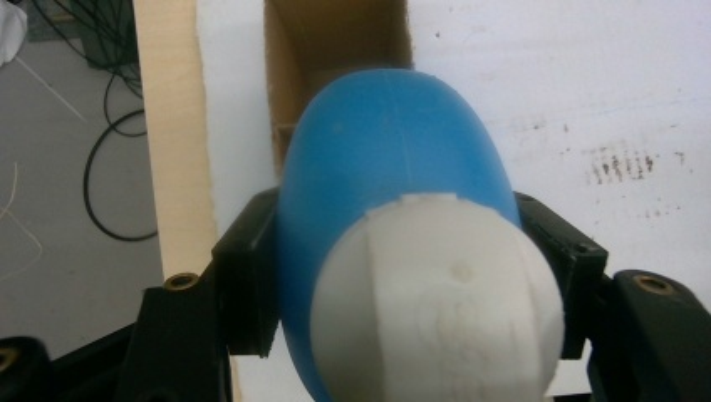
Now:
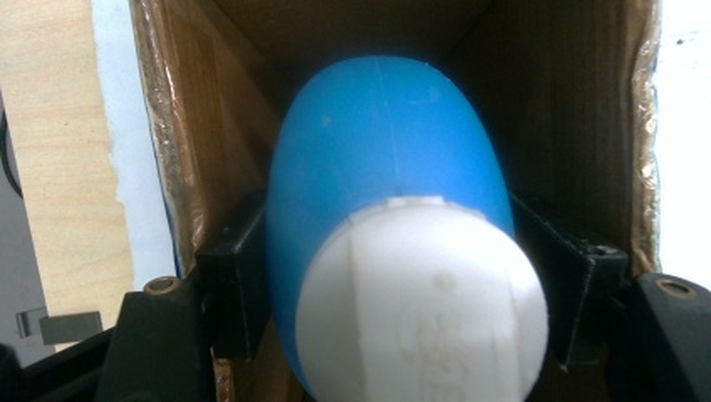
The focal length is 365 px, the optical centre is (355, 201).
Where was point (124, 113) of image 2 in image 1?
[220, 167]
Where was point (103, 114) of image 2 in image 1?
[206, 168]
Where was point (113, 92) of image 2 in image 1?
[214, 156]
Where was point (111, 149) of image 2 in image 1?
[210, 188]
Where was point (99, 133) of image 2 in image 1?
[204, 178]
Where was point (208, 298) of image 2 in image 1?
on the gripper
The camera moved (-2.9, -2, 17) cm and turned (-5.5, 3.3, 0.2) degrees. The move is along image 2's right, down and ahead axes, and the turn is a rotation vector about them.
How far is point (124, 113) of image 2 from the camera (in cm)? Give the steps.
Same point in image 1: (220, 167)
Lens distortion: small
With the camera's turn undone = (220, 167) rotated by (5.5, -3.3, -0.2) degrees = (193, 131)
Disparity in x = 193 - 124 = 69 px
Pixels from centre = 193 - 355 = -162 px
Depth = (focal length * move right - pixels from centre * move ahead) / disparity = (365 * (-2.9) - (-162) * 17) / 69 = (-1058.5 - (-2754)) / 69 = 1695.5 / 69 = 24.6 cm
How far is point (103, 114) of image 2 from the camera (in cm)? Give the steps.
Same point in image 1: (206, 168)
Lens distortion: small
With the camera's turn undone = (206, 168) rotated by (5.5, -3.3, -0.2) degrees = (178, 131)
Disparity in x = 178 - 103 = 75 px
Pixels from centre = 178 - 355 = -177 px
Depth = (focal length * move right - pixels from centre * move ahead) / disparity = (365 * (-2.9) - (-177) * 17) / 75 = (-1058.5 - (-3009)) / 75 = 1950.5 / 75 = 26.0 cm
